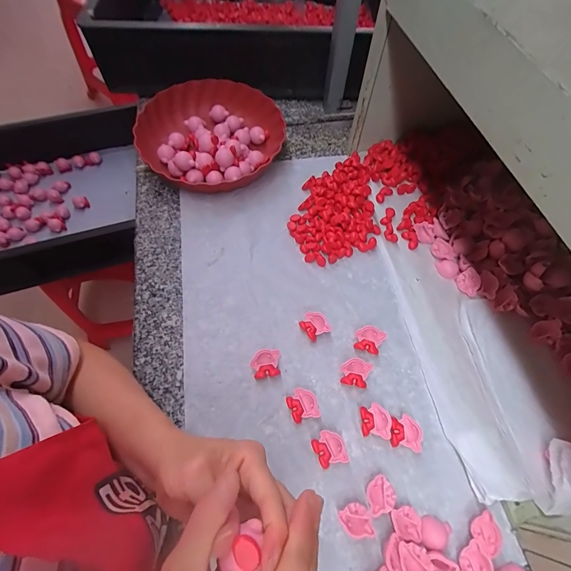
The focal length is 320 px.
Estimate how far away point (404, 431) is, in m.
0.36
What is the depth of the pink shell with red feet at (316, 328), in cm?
42.2
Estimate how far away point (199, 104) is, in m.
0.52
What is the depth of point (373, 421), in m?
0.36
